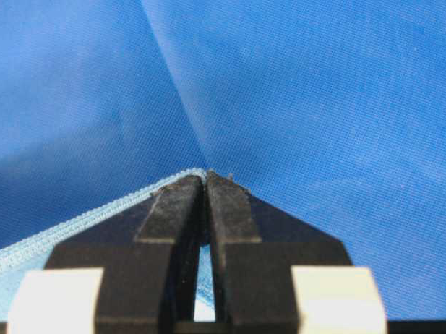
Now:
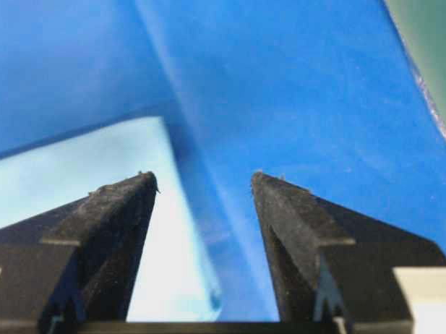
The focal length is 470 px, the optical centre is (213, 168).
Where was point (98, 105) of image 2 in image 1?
[39, 100]
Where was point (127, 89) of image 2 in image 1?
[76, 76]
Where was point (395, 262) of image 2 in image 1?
on the gripper
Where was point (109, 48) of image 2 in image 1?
[49, 22]
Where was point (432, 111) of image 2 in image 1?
out of view
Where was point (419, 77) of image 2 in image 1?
out of view
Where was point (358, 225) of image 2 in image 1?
on the gripper
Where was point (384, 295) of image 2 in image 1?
on the gripper
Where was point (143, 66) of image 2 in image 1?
[96, 44]
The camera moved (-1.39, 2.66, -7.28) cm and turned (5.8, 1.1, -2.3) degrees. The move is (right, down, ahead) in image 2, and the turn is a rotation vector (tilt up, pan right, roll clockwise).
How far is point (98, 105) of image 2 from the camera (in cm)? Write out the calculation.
Same point in image 1: (39, 100)
Lens distortion: small
With the camera's turn undone = (39, 100) rotated by (-5.8, -1.1, 2.3) degrees = (32, 141)
Shift in x = 32 - 98 = -66 px
Pixels from centre = 32 - 213 = -181 px
Depth = (focal length * move right - pixels from centre * move ahead) / shift = (470 * (-1.39) - (-181) * (-7.28)) / (-66) = (-653.3 - 1317.68) / (-66) = -1970.98 / (-66) = 29.9 cm
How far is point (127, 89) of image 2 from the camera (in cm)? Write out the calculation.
Same point in image 1: (76, 76)
Lens distortion: small
With the camera's turn undone = (76, 76) rotated by (-5.8, -1.1, 2.3) degrees = (71, 119)
Shift in x = 71 - 127 = -56 px
Pixels from centre = 71 - 213 = -142 px
Depth = (focal length * move right - pixels from centre * move ahead) / shift = (470 * (-1.39) - (-142) * (-7.28)) / (-56) = (-653.3 - 1033.76) / (-56) = -1687.06 / (-56) = 30.1 cm
